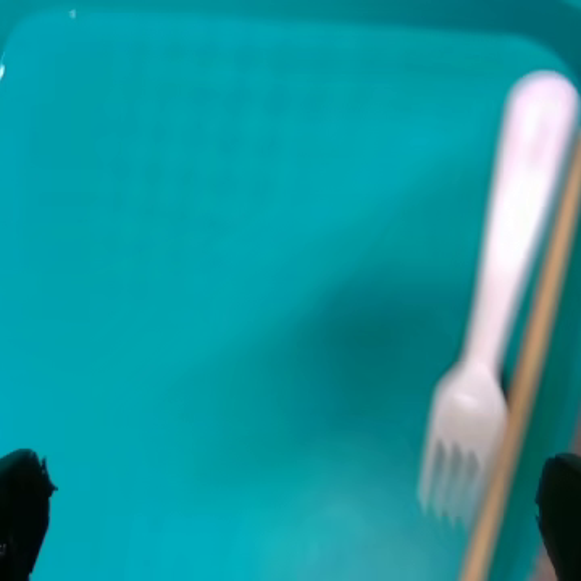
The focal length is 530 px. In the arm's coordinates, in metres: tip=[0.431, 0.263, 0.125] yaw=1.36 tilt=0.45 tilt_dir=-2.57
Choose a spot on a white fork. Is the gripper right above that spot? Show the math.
White fork: pixel (543, 105)
Spot straight below the gripper: (393, 343)
Error right in the picture ≈ 0.050 m
Error up in the picture ≈ 0.088 m
Picture right, in the arm's axes = (cos(yaw), sin(yaw)) = (cos(1.36), sin(1.36)) = (0.209, 0.978)
Picture up, in the arm's axes = (-sin(yaw), cos(yaw)) = (-0.978, 0.209)
Move = error right * picture right + error up * picture up = 0.050 * (0.209, 0.978) + 0.088 * (-0.978, 0.209) = (-0.076, 0.067) m
Target = tip + move = (0.431, 0.263) + (-0.076, 0.067) = (0.355, 0.330) m
Length of the move = sqrt((-0.076)^2 + 0.067^2) = 0.101 m
Lined up (within 0.02 m)? 0.101 >= 0.02, so no
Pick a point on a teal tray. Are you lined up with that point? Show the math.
Teal tray: pixel (220, 154)
Spot straight below the gripper: (393, 343)
Error right in the picture ≈ -0.078 m
Error up in the picture ≈ 0.078 m
Picture right, in the arm's axes = (cos(yaw), sin(yaw)) = (cos(1.36), sin(1.36)) = (0.209, 0.978)
Picture up, in the arm's axes = (-sin(yaw), cos(yaw)) = (-0.978, 0.209)
Move = error right * picture right + error up * picture up = -0.078 * (0.209, 0.978) + 0.078 * (-0.978, 0.209) = (-0.093, -0.060) m
Target = tip + move = (0.431, 0.263) + (-0.093, -0.060) = (0.338, 0.203) m
Length of the move = sqrt((-0.093)^2 + (-0.060)^2) = 0.111 m
Lined up (within 0.02 m)? 0.111 >= 0.02, so no
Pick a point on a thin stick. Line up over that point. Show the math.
Thin stick: pixel (549, 288)
Spot straight below the gripper: (393, 343)
Error right in the picture ≈ 0.056 m
Error up in the picture ≈ 0.026 m
Picture right, in the arm's axes = (cos(yaw), sin(yaw)) = (cos(1.36), sin(1.36)) = (0.209, 0.978)
Picture up, in the arm's axes = (-sin(yaw), cos(yaw)) = (-0.978, 0.209)
Move = error right * picture right + error up * picture up = 0.056 * (0.209, 0.978) + 0.026 * (-0.978, 0.209) = (-0.014, 0.060) m
Target = tip + move = (0.431, 0.263) + (-0.014, 0.060) = (0.417, 0.323) m
Length of the move = sqrt((-0.014)^2 + 0.060^2) = 0.062 m
Lined up to begin with (within 0.02 m)? 0.062 >= 0.02, so no
